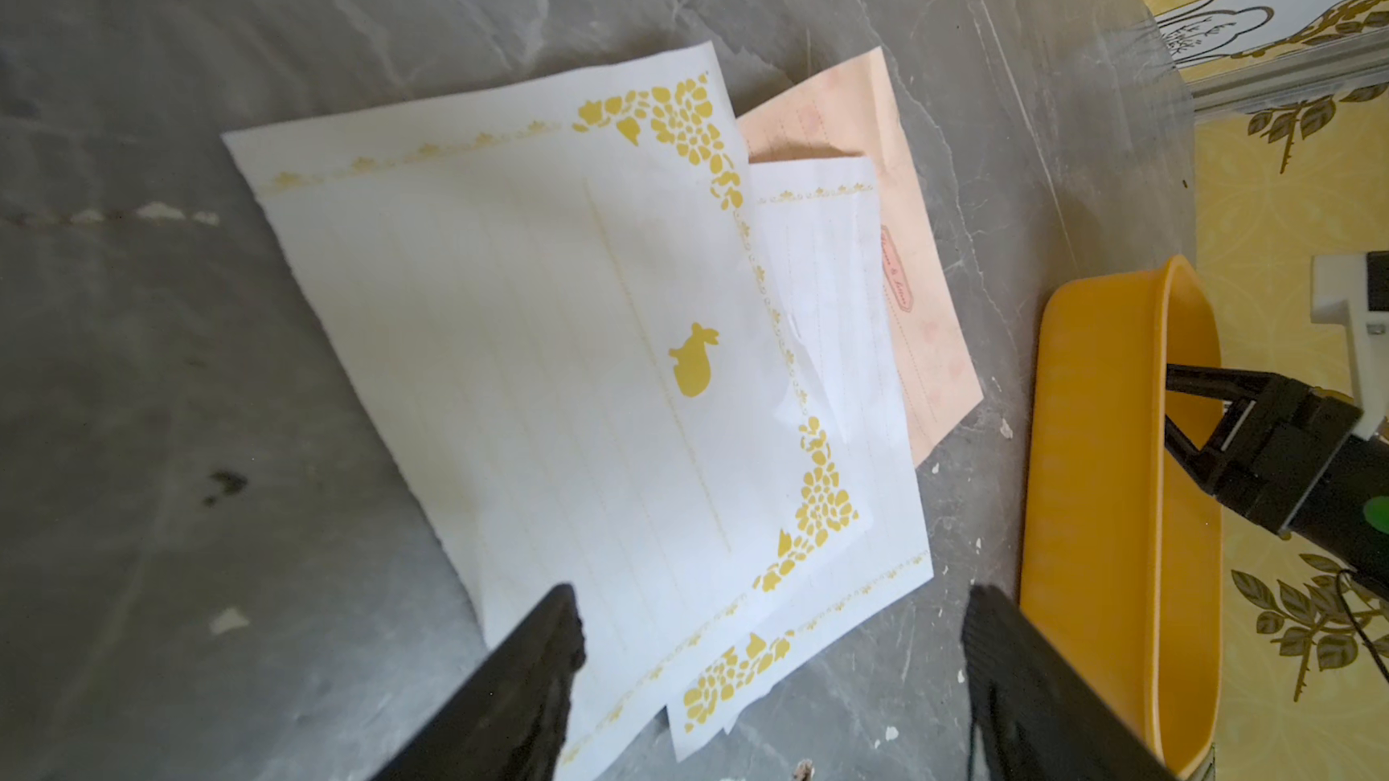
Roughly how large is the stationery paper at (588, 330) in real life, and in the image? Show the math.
Real size ≈ 14.5 cm
Edge pixels: (468, 94), (743, 634)
Apparent size = √((743 - 468)² + (634 - 94)²) = 606 px
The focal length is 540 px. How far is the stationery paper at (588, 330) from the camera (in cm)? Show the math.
Distance = focal length × real size / apparent size = 540 × 14.5 / 606 = 12.9 cm
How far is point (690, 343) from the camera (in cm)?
14.3
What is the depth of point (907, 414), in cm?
20.7
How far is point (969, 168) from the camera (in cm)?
26.8
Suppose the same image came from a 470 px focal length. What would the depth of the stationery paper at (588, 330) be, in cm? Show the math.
Distance = focal length × real size / apparent size = 470 × 14.5 / 606 = 11.2 cm
